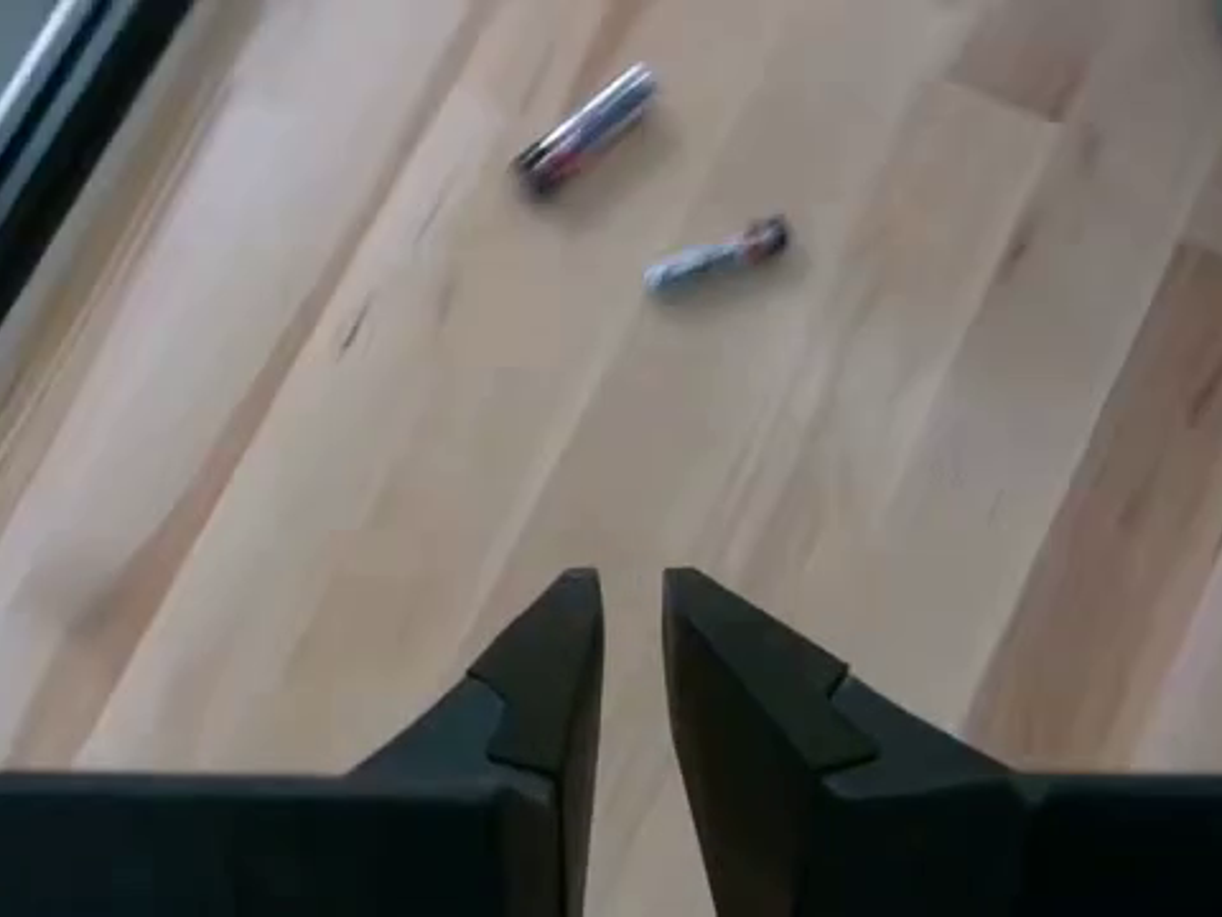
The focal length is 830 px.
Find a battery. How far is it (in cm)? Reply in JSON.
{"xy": [556, 156], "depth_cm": 25.2}
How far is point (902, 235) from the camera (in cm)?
25.0
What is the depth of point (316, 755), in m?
0.241
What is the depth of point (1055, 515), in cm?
23.5
